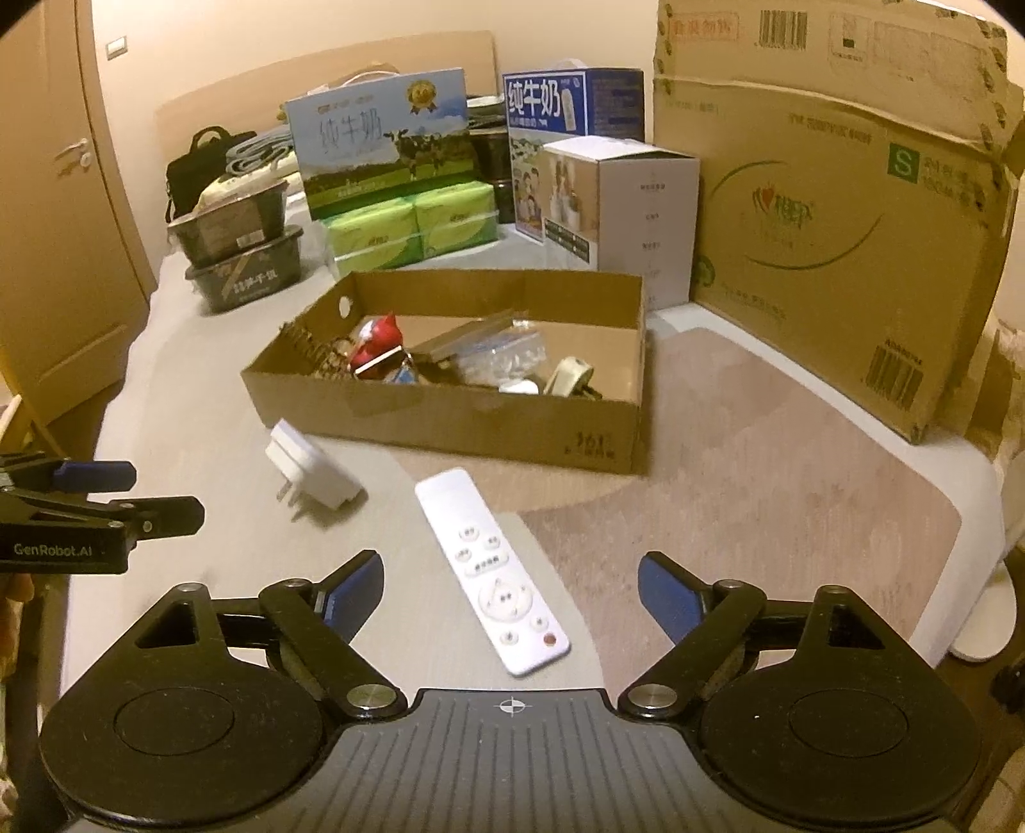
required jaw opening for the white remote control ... 38 millimeters.
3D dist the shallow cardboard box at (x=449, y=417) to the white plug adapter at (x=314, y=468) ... 102 millimeters.
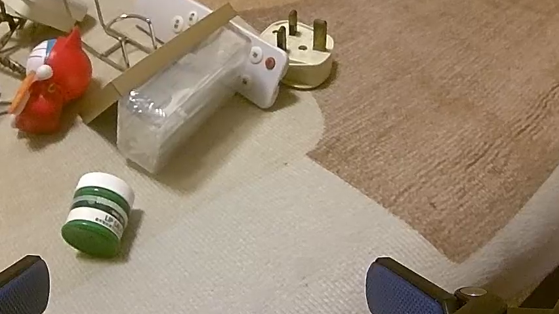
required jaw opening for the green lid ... 31 millimeters.
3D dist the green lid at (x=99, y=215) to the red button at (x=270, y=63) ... 135 millimeters.
